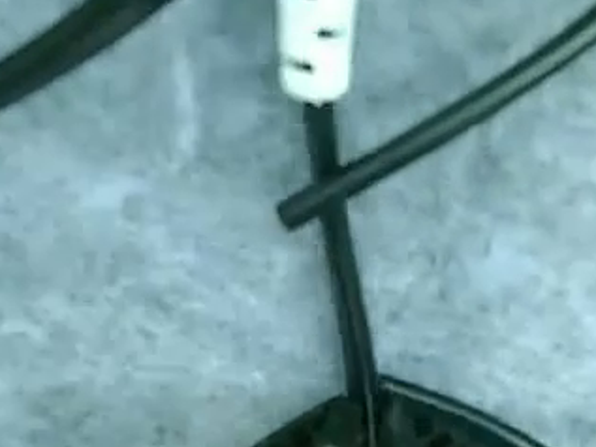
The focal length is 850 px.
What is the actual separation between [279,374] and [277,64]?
0.042 metres

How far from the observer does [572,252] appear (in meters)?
0.101

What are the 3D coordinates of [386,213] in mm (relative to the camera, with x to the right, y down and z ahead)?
(11, -1, 104)

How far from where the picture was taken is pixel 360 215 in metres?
0.105

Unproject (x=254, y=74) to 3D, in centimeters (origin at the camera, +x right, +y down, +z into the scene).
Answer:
(-0.5, -1.7, 10.0)

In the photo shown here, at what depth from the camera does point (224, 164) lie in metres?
0.105

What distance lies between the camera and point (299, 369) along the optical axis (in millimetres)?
115

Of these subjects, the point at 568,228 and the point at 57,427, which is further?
the point at 57,427

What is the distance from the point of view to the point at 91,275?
11.3 centimetres

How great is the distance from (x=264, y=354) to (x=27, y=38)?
0.047 meters

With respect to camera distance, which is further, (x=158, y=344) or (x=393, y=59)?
(x=158, y=344)

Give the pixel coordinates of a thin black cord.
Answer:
(345, 277)

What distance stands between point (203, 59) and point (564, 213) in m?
0.046

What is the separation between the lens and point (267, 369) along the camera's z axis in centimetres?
11.5

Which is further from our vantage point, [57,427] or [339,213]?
[57,427]

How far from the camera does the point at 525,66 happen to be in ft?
0.297

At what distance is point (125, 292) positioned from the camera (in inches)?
4.48

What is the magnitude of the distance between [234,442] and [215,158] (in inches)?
1.65
